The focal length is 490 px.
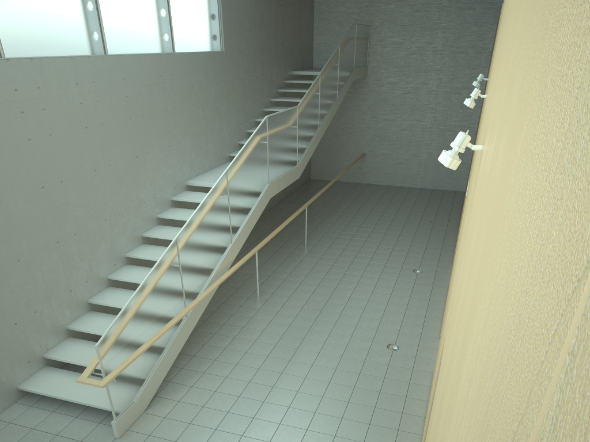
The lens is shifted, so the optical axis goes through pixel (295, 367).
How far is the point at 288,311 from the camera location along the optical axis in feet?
25.8

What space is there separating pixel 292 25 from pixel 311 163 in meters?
3.90

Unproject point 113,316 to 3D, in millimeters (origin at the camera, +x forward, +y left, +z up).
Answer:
(6680, 2481, 698)

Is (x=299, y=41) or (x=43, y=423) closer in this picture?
(x=43, y=423)

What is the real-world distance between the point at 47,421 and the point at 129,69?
192 inches

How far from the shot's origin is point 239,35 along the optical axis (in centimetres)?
946

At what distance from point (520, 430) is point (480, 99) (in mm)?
15282

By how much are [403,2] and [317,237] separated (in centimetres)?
689

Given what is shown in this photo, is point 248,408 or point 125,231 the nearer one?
point 248,408

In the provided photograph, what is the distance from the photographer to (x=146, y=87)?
23.4 ft

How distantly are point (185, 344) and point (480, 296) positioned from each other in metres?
6.49

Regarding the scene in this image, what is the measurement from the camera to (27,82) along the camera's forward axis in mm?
5246

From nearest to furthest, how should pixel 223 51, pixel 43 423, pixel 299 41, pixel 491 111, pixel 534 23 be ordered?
pixel 534 23 < pixel 491 111 < pixel 43 423 < pixel 223 51 < pixel 299 41

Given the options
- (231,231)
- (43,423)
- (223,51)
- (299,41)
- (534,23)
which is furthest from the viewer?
(299,41)

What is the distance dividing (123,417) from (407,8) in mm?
12863

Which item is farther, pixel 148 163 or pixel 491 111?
pixel 148 163

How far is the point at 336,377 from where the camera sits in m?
6.34

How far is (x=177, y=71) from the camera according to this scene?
25.5 feet

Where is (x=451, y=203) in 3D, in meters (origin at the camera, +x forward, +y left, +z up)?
(13.19, -4.21, 4.42)

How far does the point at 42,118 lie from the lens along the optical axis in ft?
18.1

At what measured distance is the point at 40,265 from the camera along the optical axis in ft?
19.2

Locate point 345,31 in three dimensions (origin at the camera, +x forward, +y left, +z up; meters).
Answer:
(13.10, -1.35, 8.98)

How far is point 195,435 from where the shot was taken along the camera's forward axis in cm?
539
